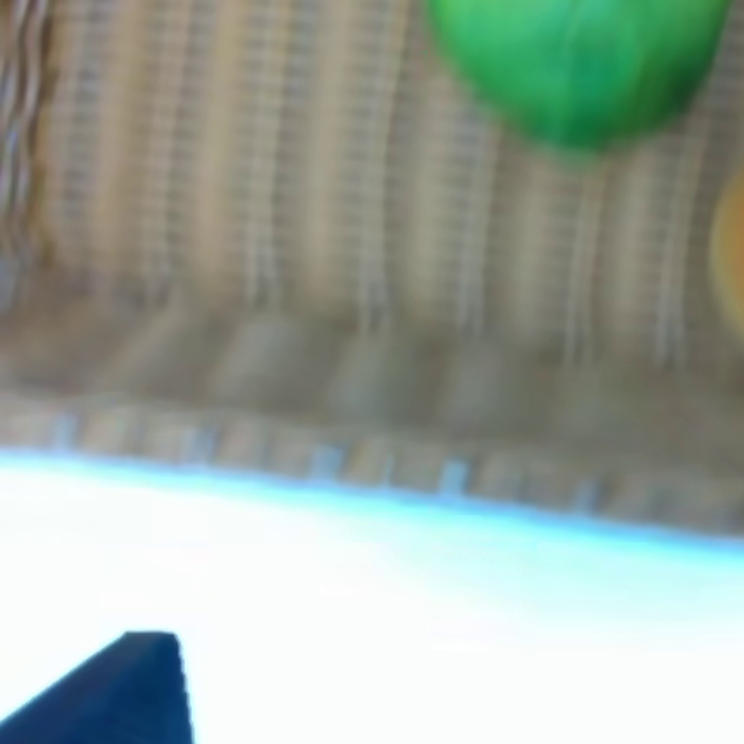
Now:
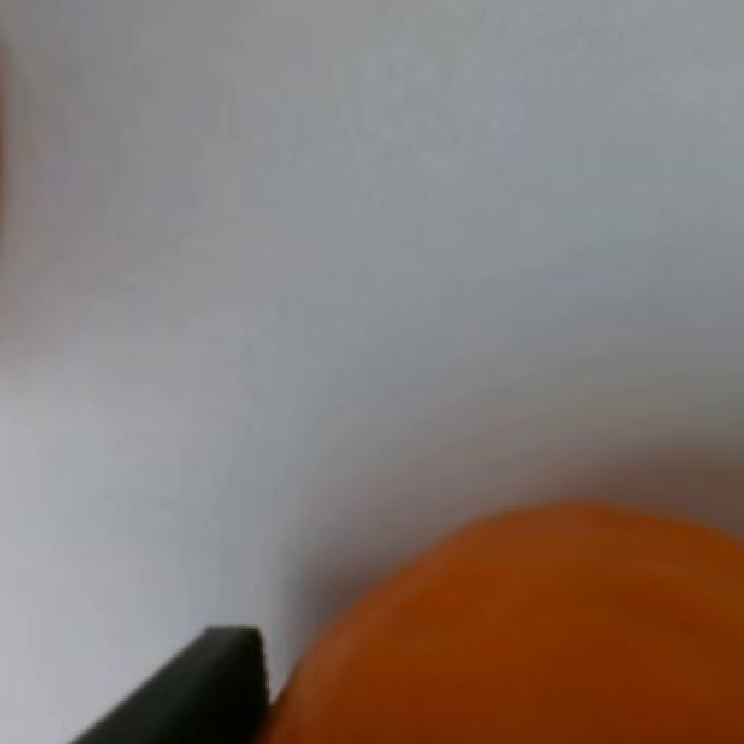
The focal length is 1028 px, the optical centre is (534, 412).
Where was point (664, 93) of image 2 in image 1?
out of view
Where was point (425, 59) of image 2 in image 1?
out of view
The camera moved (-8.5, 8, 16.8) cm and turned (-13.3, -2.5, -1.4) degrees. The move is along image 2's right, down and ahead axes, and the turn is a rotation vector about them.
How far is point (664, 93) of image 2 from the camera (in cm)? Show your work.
In image 1: out of view, so can't triangulate
Estimated depth ~ 11.4 cm
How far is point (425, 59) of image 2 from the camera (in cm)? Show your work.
In image 1: out of view, so can't triangulate
Estimated depth ~ 11.4 cm
